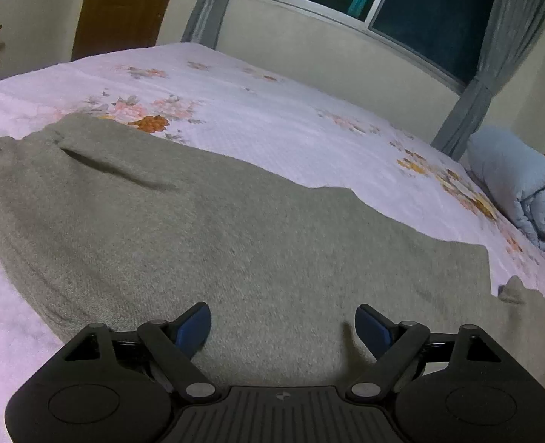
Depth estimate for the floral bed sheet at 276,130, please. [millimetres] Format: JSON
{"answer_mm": 460}
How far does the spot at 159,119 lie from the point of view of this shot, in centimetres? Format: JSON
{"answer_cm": 36.7}
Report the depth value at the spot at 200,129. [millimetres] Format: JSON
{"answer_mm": 373}
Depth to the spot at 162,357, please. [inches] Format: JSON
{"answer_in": 2.9}
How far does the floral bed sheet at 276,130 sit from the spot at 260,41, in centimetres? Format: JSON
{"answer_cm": 131.4}
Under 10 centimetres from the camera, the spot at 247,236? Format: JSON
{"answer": false}
